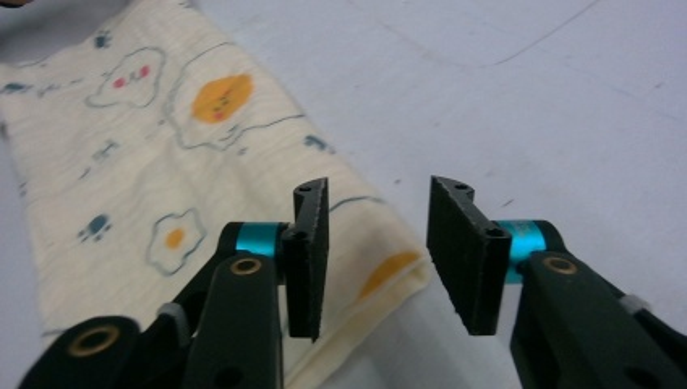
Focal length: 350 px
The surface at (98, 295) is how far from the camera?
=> 15.1 cm or so.
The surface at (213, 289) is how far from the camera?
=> 6.1 cm or so.
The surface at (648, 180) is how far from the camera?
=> 12.7 cm or so.
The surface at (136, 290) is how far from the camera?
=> 14.8 cm or so.
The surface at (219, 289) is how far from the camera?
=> 6.1 cm or so.
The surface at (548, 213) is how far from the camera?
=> 12.9 cm or so.
